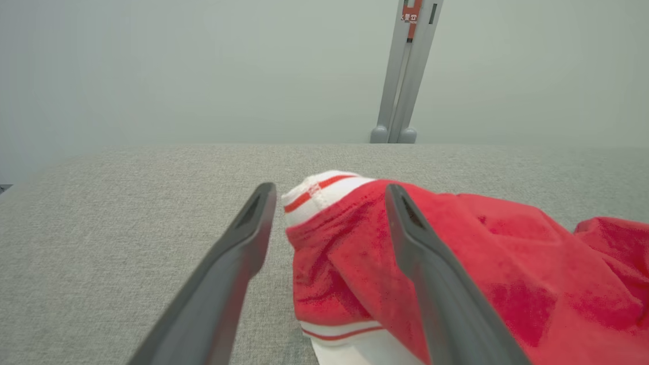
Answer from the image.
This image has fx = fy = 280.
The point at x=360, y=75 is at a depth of 59 cm.
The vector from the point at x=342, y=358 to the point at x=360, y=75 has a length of 55 cm.
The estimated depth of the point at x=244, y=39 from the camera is 53 cm.
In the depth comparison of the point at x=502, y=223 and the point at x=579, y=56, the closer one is the point at x=502, y=223.
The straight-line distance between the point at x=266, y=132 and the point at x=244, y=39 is 20 cm.
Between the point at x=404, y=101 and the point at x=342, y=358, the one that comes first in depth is the point at x=342, y=358.
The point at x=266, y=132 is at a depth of 66 cm.
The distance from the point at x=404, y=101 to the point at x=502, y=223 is 50 cm.
